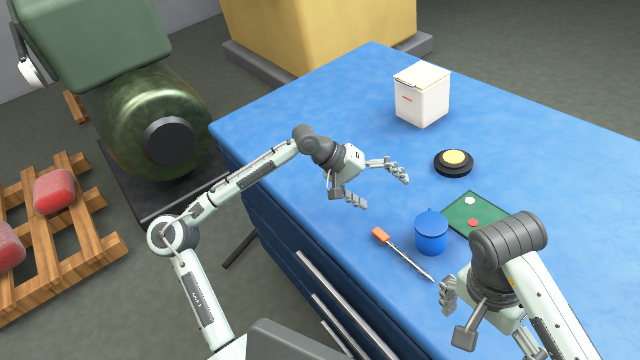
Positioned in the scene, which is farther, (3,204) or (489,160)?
(3,204)

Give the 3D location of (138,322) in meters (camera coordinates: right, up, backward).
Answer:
(-0.865, -0.679, -1.909)

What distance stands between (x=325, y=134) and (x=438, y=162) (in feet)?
1.264

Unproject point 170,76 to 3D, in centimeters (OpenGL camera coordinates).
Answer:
(-78.6, 54.4, -210.6)

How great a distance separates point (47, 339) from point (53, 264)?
1.172 feet

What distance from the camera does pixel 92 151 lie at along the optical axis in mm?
3095

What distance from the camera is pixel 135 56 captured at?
2.041 meters

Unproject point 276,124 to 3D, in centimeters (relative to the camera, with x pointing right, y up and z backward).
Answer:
(-15.2, 19.3, -139.5)

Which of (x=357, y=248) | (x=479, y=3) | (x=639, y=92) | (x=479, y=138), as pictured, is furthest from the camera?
(x=479, y=3)

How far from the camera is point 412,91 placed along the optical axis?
3.843 feet

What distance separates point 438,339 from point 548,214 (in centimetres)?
41.1

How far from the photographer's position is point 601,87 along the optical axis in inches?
101.59

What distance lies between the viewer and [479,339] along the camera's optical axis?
2.473 ft

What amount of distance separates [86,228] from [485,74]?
278.8 centimetres

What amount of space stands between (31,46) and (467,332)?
2.142m

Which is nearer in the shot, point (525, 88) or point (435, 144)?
point (435, 144)

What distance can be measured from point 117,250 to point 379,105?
5.359ft

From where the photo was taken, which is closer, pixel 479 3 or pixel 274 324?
pixel 274 324

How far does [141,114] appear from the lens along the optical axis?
1.915m

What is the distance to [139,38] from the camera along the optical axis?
2011 millimetres

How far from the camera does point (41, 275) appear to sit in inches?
78.44

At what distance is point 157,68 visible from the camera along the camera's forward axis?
2158 millimetres

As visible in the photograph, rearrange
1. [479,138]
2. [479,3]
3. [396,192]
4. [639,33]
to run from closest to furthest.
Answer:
[396,192] < [479,138] < [639,33] < [479,3]
